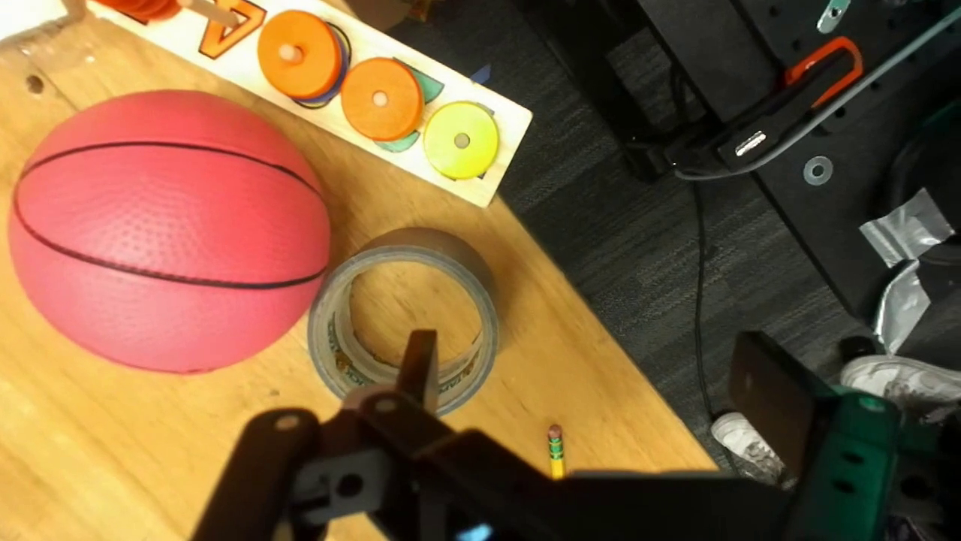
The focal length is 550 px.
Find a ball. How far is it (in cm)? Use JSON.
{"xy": [171, 224], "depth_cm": 19.4}
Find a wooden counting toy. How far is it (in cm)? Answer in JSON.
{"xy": [288, 47], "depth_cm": 23.8}
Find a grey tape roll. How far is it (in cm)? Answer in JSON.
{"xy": [351, 369], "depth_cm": 28.7}
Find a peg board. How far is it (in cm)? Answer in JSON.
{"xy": [228, 61], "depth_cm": 26.7}
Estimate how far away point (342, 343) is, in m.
0.29
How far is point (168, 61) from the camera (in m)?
0.28
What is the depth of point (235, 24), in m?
0.26
